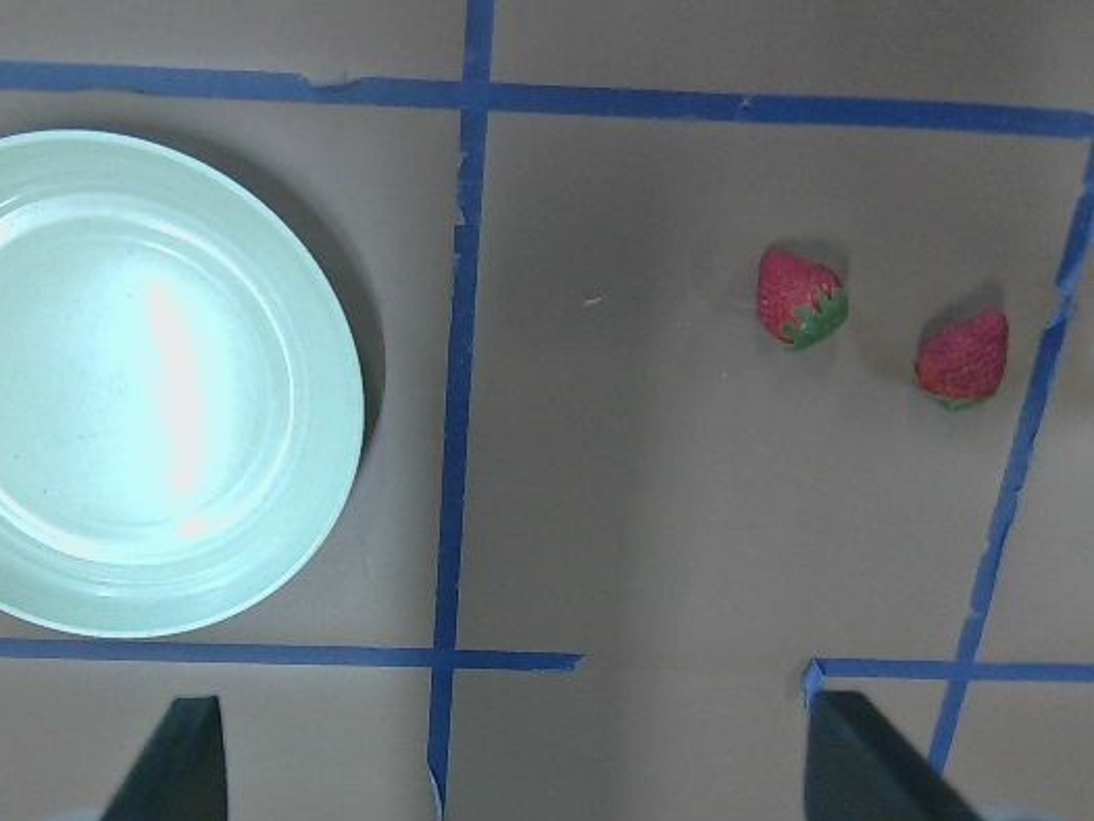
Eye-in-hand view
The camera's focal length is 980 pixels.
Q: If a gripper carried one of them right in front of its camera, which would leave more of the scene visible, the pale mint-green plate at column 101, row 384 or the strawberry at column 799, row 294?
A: the strawberry
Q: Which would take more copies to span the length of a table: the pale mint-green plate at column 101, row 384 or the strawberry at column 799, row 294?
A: the strawberry
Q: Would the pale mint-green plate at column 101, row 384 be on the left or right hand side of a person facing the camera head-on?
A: right
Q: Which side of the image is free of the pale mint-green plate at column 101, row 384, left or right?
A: right
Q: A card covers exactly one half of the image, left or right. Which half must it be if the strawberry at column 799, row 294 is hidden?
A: right
